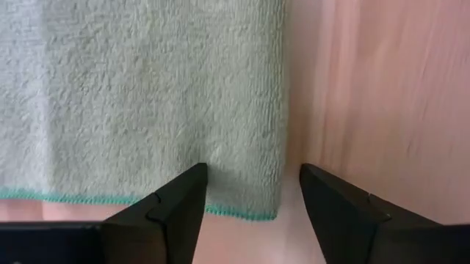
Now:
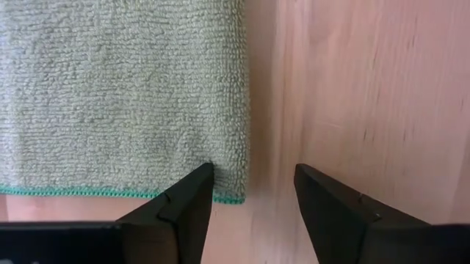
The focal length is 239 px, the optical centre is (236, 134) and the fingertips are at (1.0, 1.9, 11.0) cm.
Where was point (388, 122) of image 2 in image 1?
[434, 132]
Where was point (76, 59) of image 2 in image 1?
[112, 70]
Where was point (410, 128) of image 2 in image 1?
[457, 138]
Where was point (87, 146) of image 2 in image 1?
[119, 157]
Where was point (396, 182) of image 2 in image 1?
[439, 190]
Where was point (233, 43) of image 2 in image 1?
[276, 58]
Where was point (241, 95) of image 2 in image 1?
[281, 111]
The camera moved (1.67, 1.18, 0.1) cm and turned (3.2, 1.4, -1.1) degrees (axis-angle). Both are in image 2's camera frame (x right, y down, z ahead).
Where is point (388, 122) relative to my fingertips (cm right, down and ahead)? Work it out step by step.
Same point in image 1: (434, 132)
Lens distortion: small
Without the rotation = (434, 132) rotated by (-3.2, -1.4, 1.1) degrees = (425, 149)
Shift in x = 425 - 388 = 37 px
Pixels from centre = 425 - 236 = 189 px
Depth = (focal length * move right - pixels from centre * move ahead) / shift = (239 * 1.67 - 189 * 0.1) / 37 = (399.13 - 18.9) / 37 = 380.23 / 37 = 10.3 cm
Right of the camera = (x - centre x) * depth / focal length = (388 - 236) * 10.3 / 239 = 6.6 cm
Down from the camera = (y - centre y) * depth / focal length = (122 - 134) * 10.3 / 239 = -0.5 cm
From the fingertips = (right, down, depth) - fingertips = (6.6, -0.5, 10.3) - (1.0, 1.9, 11.0) = (5.6, -2.4, -0.7) cm
Is that point where the fingertips would close? no
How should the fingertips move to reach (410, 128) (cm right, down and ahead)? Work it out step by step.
Same point in image 1: (457, 138)
Lens distortion: small
Without the rotation = (457, 138) rotated by (-3.2, -1.4, 1.1) degrees = (447, 155)
Shift in x = 447 - 410 = 37 px
Pixels from centre = 447 - 236 = 211 px
Depth = (focal length * move right - pixels from centre * move ahead) / shift = (239 * 1.67 - 211 * 0.1) / 37 = (399.13 - 21.1) / 37 = 378.03 / 37 = 10.2 cm
Right of the camera = (x - centre x) * depth / focal length = (410 - 236) * 10.2 / 239 = 7.4 cm
Down from the camera = (y - centre y) * depth / focal length = (128 - 134) * 10.2 / 239 = -0.3 cm
From the fingertips = (right, down, depth) - fingertips = (7.4, -0.3, 10.2) - (1.0, 1.9, 11.0) = (6.4, -2.2, -0.8) cm
Is that point where the fingertips would close? no
